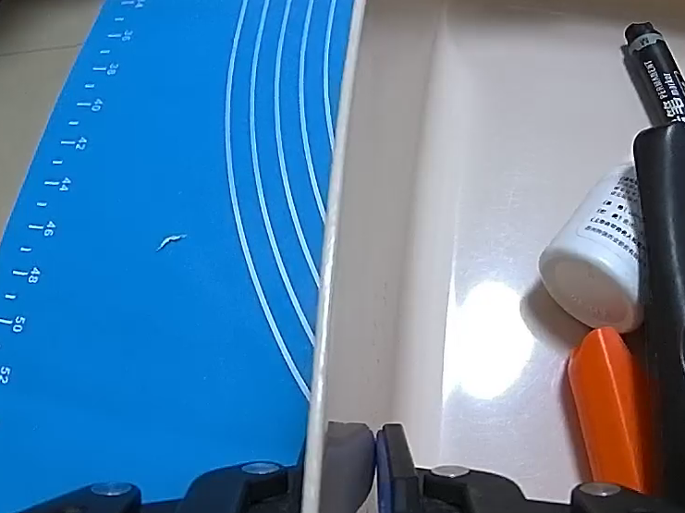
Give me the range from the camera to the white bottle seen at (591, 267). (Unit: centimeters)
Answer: 19.1 cm
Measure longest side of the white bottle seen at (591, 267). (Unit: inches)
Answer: 1.6 in
